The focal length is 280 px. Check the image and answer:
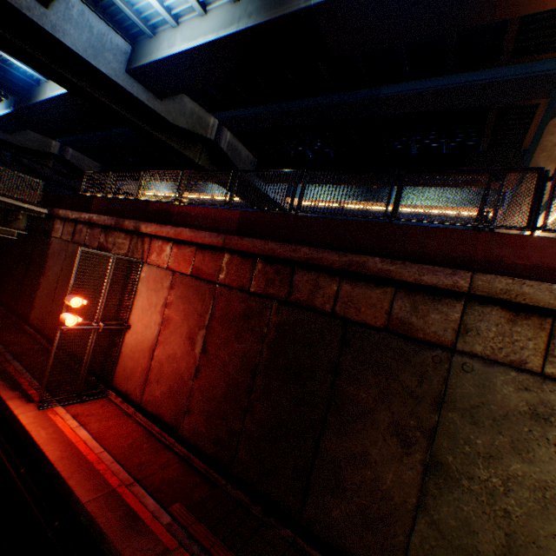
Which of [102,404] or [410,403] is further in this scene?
[102,404]

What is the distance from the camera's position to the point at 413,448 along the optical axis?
5219 mm

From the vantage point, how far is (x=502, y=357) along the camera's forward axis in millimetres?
4730

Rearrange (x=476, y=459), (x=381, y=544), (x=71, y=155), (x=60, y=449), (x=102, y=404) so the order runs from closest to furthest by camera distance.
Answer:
(x=476, y=459) → (x=381, y=544) → (x=60, y=449) → (x=102, y=404) → (x=71, y=155)

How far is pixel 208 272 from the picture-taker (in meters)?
8.48

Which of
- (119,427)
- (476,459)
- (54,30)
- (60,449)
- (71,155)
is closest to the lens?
(476,459)

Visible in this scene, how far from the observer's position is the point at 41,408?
8.16 m

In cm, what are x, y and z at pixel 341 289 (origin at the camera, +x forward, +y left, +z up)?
(631, -145, -27)

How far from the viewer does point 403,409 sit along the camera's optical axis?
17.7 feet

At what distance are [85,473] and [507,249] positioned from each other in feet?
32.9

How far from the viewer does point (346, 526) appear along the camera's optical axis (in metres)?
5.60

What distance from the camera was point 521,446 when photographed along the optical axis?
4488mm

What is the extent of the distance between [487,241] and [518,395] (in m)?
2.72

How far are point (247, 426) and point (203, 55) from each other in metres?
14.2

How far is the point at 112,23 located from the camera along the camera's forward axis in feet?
43.1

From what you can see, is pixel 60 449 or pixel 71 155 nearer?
pixel 60 449

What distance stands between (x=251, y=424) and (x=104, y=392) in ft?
20.7

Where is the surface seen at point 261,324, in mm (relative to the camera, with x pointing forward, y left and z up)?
(7305, 422, -1221)

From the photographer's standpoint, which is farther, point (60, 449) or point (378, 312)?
point (60, 449)

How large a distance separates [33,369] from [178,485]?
25.6 feet

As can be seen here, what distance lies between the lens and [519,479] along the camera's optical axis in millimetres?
4441

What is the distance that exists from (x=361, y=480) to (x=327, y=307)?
11.5ft

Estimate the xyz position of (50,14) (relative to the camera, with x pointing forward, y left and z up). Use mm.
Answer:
(11383, 9302, 10796)
